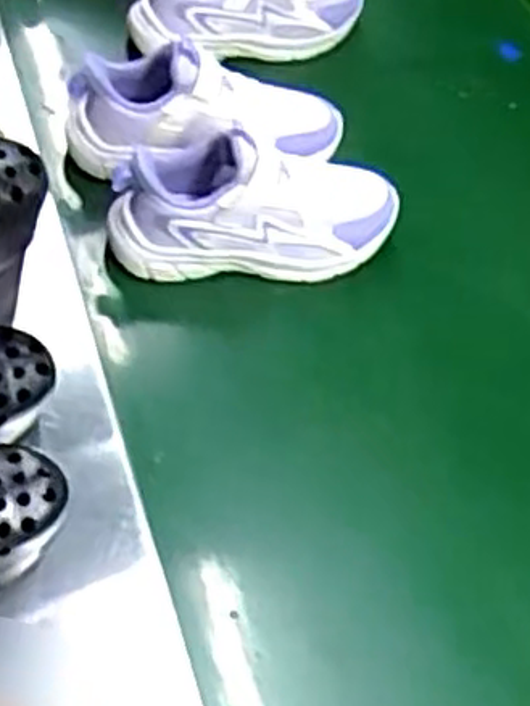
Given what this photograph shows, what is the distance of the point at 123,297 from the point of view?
0.802 m

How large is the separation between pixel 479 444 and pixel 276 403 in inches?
5.62

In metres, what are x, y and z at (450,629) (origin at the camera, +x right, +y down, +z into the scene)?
(0.116, 0.173, 0.686)

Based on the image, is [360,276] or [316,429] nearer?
[316,429]

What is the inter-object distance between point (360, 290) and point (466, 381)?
111 mm

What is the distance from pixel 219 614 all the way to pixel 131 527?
7.7 centimetres

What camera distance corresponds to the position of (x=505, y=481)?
722 millimetres

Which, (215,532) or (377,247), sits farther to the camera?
(377,247)

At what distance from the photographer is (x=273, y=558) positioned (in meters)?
0.692

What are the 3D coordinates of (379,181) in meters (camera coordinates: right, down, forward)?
(0.092, -0.139, 0.827)

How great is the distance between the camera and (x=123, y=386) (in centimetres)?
76.5

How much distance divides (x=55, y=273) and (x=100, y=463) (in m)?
0.153

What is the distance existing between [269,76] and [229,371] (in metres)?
0.302

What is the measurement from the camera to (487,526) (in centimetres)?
70.7

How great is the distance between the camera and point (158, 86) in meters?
0.786

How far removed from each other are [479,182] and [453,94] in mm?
119

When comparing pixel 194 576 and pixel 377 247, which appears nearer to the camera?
pixel 194 576

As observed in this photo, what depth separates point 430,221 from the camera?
2.795 ft

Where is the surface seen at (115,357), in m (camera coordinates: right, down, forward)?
(-0.114, 0.003, 0.775)

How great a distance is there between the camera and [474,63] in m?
0.977

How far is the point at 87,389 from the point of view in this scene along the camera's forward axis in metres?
0.716
